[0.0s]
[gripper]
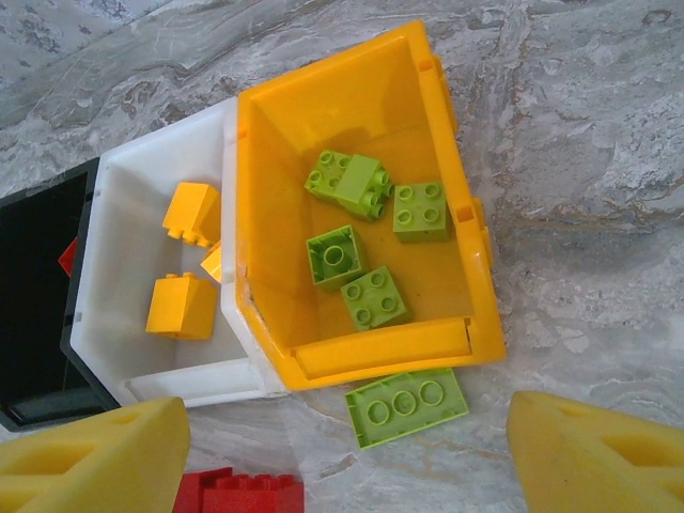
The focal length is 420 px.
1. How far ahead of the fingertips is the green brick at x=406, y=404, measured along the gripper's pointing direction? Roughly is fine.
The green brick at x=406, y=404: 0.10 meters.
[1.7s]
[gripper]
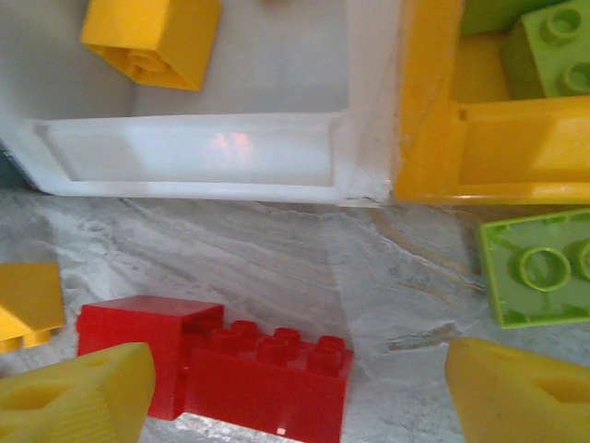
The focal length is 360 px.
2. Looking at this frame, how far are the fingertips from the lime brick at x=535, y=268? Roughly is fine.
It's 0.08 meters.
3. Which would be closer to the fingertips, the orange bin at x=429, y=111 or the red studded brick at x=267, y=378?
Looks like the red studded brick.
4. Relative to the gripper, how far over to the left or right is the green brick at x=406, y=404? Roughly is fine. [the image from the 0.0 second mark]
Close to 0.03 meters right.
